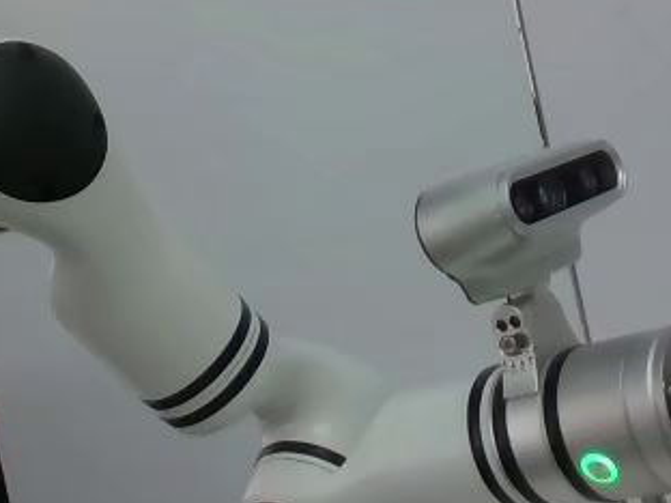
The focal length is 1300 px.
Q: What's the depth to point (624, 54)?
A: 82.5 centimeters.
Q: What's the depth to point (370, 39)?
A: 83.2 centimeters.
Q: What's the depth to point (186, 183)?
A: 84.7 centimeters.
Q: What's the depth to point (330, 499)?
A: 57.1 centimeters.
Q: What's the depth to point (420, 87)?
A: 83.3 centimeters.
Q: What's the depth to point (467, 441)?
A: 54.4 centimeters.
